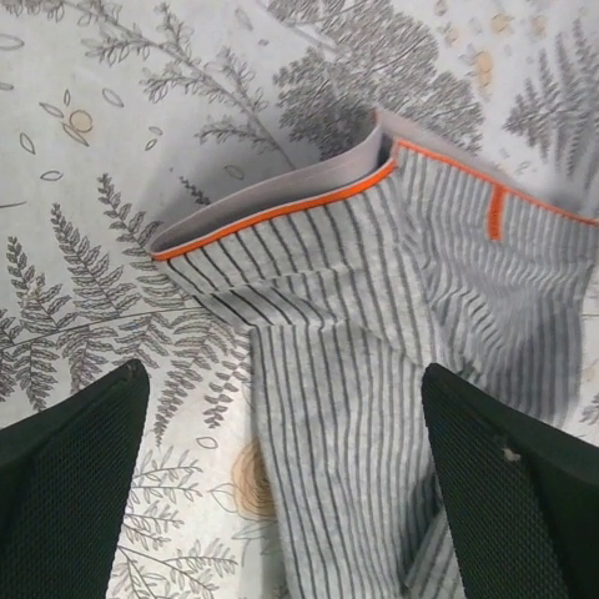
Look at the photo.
For the fingers to line up with the striped underwear at (x=396, y=273), the hand should shift 1.5 inches to the right.
The striped underwear at (x=396, y=273) lies ahead of the gripper tips, along the gripper axis, by 2.1 inches.
